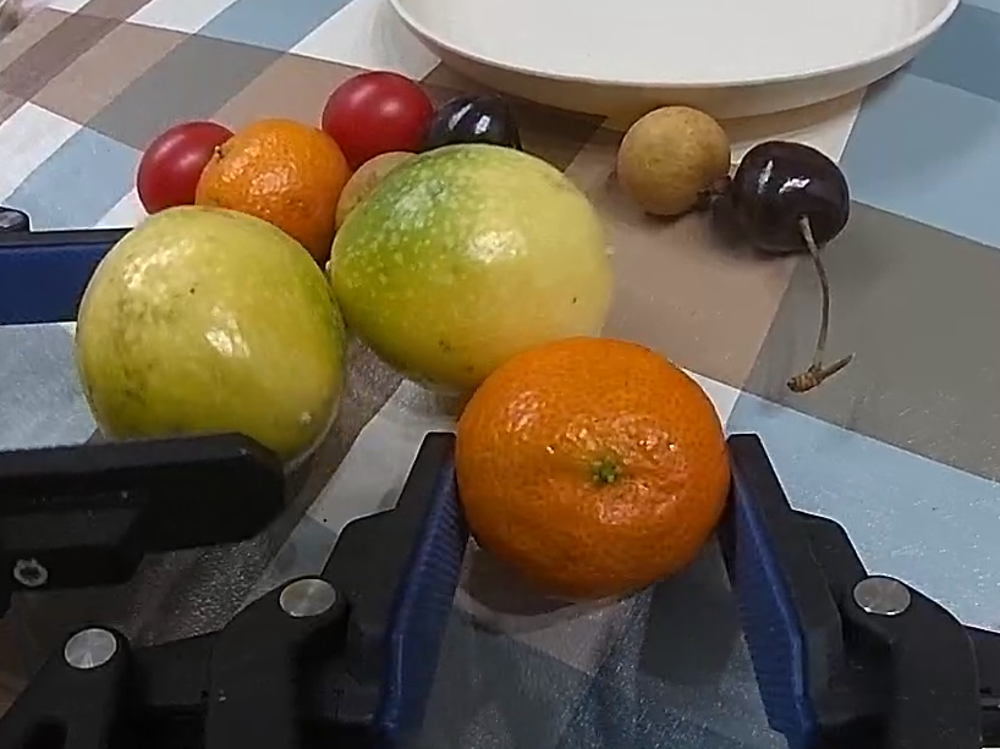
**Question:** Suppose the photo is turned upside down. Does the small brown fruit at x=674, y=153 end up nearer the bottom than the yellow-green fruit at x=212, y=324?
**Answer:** Yes.

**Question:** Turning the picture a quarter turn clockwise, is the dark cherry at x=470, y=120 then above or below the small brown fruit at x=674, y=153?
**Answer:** Above.

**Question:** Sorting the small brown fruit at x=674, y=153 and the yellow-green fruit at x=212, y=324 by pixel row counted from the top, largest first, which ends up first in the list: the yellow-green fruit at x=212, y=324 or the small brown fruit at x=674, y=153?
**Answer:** The yellow-green fruit.

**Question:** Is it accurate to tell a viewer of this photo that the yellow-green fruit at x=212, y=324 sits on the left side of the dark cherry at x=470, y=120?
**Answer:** Yes.

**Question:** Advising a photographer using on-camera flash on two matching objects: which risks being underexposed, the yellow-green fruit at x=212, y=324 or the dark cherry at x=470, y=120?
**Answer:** The dark cherry.

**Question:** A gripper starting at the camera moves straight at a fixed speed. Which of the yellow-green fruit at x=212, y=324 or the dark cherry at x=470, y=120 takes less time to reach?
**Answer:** The yellow-green fruit.

